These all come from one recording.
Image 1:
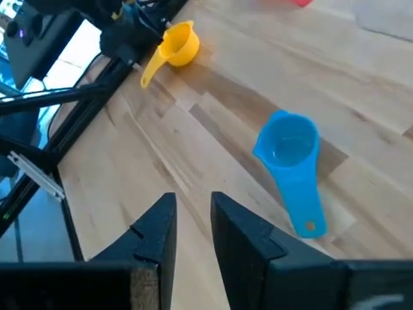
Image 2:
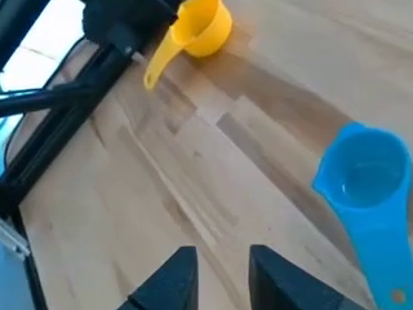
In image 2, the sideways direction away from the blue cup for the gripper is left.
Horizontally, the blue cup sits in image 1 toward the right.
